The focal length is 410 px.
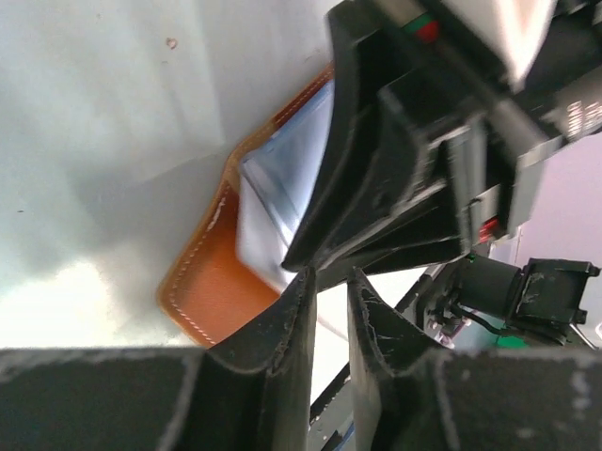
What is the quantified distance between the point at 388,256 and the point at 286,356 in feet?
0.397

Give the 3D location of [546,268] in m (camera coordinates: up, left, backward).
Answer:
(-0.043, -0.248, -0.387)

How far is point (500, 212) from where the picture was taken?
150mm

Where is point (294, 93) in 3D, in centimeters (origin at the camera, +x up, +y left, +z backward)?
(6.5, 0.3, -20.0)

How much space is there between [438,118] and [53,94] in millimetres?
112

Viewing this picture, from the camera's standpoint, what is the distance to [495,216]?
15.2cm

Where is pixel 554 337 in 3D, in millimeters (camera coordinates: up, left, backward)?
(-107, -241, -363)

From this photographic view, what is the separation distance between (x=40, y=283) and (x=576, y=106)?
0.590ft

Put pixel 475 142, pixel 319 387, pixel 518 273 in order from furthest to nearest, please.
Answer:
1. pixel 518 273
2. pixel 319 387
3. pixel 475 142

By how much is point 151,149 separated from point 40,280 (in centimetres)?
5.7

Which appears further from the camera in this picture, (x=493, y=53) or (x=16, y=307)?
(x=16, y=307)

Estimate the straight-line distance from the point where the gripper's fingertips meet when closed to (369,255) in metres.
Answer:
0.033

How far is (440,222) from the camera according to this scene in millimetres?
159

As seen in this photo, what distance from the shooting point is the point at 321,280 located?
0.182 metres

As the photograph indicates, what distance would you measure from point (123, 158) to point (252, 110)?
0.061 meters

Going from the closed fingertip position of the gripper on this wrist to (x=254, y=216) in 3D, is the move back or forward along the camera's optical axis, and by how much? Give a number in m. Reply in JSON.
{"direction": "forward", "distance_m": 0.043}

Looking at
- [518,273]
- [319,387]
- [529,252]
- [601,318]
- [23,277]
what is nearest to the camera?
[23,277]

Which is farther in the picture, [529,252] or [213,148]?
[529,252]

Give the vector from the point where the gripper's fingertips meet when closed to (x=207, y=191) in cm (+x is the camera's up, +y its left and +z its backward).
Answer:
(3.3, 5.1, -2.8)

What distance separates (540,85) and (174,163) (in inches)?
5.15

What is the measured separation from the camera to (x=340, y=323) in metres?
0.293

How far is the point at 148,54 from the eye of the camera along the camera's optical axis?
0.144m

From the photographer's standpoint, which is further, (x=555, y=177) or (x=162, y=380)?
(x=555, y=177)

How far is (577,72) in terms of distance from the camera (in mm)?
115

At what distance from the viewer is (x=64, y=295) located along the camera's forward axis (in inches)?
5.66

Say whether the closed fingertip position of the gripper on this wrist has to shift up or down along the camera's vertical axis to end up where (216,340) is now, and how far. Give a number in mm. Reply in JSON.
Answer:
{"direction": "down", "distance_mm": 37}

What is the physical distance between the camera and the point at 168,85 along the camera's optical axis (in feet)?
0.499
